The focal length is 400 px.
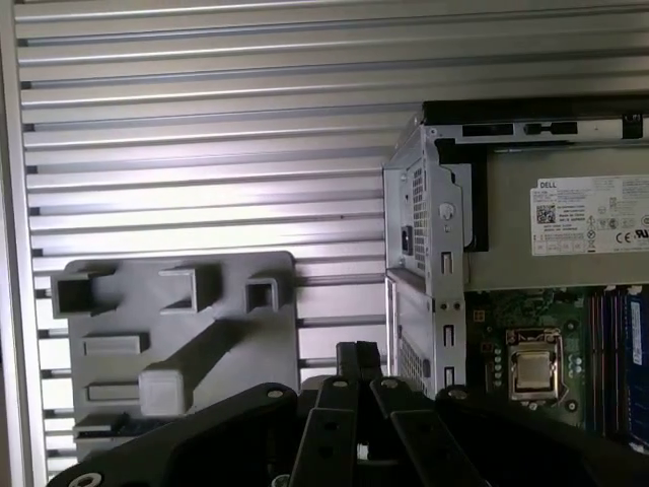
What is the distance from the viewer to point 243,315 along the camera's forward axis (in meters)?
0.376

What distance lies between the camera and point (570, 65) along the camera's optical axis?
0.361 metres

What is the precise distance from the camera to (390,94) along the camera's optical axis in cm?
36.7

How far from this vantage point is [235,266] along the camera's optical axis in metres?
0.374

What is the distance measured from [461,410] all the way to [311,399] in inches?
1.63

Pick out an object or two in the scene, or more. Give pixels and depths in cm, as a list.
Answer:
- grey peg tray [113, 305]: 37.5 cm

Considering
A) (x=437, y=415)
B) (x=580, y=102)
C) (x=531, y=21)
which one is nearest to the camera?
(x=437, y=415)

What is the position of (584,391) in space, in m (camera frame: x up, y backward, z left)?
(-0.132, -0.367, -0.240)

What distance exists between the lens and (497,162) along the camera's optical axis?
0.718 feet

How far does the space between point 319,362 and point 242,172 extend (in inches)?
7.61

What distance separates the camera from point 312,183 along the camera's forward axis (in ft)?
1.227

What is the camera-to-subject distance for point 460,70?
0.364 meters

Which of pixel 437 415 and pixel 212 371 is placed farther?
pixel 212 371

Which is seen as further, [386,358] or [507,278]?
[386,358]

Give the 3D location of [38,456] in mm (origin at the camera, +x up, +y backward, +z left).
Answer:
(-205, -392, 284)

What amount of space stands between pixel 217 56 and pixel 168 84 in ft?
0.173

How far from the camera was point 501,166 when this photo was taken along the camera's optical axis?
219mm

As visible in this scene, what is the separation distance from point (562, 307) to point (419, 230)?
182 mm
